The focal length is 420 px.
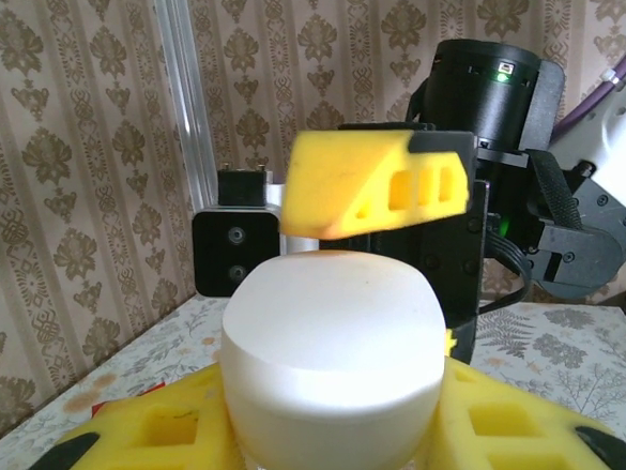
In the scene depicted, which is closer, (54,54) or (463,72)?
(463,72)

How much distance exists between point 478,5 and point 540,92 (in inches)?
18.12

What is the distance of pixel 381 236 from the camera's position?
0.559 feet

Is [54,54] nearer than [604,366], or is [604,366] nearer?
[604,366]

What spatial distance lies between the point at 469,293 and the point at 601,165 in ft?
0.458

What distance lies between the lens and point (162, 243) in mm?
743

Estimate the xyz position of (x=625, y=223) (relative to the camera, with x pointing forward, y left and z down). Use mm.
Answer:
(228, -177, -7)

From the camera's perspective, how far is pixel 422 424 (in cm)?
6.2

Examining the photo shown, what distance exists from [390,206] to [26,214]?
558 millimetres

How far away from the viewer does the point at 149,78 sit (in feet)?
2.325

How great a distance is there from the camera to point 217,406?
2.65 inches

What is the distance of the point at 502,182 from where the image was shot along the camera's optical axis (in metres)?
0.235

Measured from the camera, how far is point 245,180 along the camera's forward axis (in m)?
0.200

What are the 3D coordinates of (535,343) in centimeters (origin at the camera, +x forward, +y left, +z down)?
(52.8, -28.9, 14.0)

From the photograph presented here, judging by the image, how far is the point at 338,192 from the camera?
96 mm

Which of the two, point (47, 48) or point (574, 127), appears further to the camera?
point (47, 48)

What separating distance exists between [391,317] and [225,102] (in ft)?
2.519

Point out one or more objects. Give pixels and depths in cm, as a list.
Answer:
- white charging case (330, 348): 5.9 cm
